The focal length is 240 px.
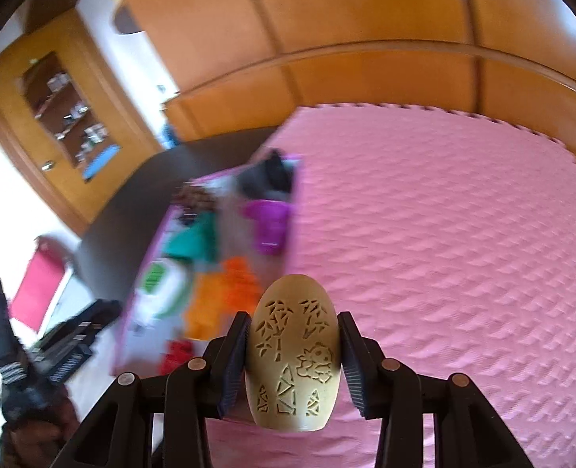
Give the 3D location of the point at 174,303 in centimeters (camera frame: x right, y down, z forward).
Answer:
(-11.5, 6.8, 22.2)

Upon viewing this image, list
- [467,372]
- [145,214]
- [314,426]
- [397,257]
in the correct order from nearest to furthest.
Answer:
[314,426] → [467,372] → [397,257] → [145,214]

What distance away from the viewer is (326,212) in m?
0.264

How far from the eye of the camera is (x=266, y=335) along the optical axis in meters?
0.095

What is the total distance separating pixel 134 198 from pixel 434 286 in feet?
2.507

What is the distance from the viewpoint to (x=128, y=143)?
5.102ft

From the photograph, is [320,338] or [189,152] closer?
[320,338]

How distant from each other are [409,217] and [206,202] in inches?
9.04

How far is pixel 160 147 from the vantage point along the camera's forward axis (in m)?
1.777

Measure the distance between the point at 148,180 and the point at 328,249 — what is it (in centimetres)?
69.1

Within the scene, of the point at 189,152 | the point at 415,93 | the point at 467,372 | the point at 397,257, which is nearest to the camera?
the point at 467,372

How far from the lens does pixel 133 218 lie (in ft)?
1.758

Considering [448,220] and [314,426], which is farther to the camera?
[448,220]

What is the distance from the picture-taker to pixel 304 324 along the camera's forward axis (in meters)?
0.096

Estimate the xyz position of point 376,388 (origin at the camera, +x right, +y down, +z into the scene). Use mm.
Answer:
(29, 50, 64)

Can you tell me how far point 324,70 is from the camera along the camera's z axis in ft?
1.340

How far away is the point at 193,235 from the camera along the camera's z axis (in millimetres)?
251

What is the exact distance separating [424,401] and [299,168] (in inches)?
10.19

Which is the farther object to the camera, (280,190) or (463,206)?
(280,190)

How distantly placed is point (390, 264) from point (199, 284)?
6.97 inches

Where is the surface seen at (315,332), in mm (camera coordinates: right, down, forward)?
(11, 41, 95)

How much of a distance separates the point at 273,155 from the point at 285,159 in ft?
0.115

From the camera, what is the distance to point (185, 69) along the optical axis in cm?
52.6
